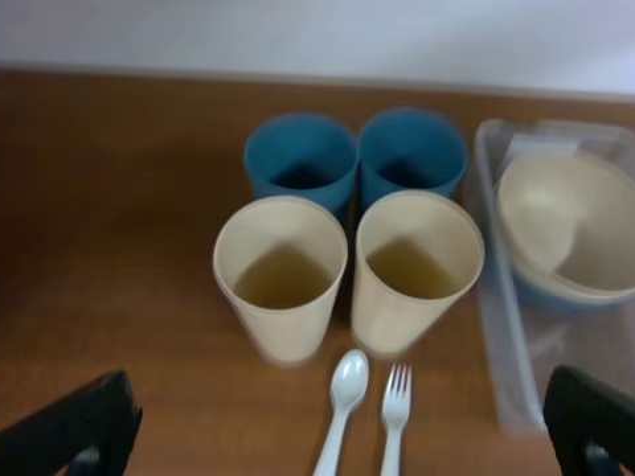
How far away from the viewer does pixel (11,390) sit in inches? Depth: 16.2 in.
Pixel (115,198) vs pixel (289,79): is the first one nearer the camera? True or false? true
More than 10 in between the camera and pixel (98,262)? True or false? true
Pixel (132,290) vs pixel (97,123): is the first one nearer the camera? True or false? true
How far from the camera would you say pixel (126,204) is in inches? 20.6 in.
